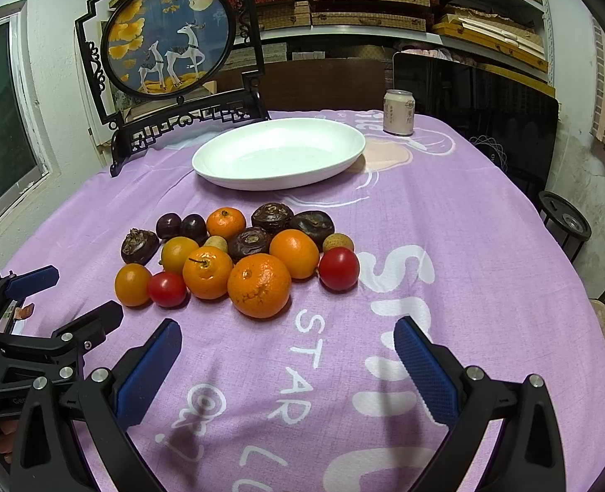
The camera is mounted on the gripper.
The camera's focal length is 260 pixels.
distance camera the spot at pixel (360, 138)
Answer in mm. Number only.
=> 350
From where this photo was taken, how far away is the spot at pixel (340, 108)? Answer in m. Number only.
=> 1.071
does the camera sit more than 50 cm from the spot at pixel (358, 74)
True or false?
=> True
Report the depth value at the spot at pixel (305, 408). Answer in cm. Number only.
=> 12.7
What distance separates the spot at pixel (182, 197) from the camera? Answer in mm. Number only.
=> 318
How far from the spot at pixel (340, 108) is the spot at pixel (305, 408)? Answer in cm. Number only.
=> 121.4
